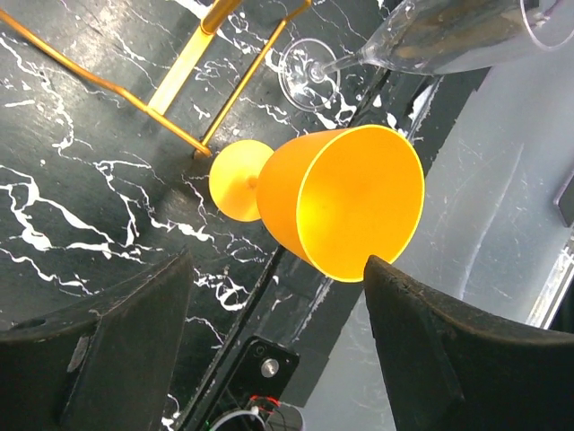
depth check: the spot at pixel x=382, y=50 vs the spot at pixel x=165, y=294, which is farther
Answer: The spot at pixel x=382, y=50.
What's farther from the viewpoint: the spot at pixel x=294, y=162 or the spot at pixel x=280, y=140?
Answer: The spot at pixel x=280, y=140.
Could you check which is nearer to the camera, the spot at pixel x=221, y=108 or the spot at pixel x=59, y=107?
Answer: The spot at pixel x=59, y=107.
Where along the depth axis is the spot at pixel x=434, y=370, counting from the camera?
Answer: Approximately 0.079 m.
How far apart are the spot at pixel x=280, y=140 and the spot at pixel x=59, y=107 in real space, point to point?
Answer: Approximately 0.180 m.
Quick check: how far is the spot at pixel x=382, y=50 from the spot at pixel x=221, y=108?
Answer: Approximately 0.140 m.
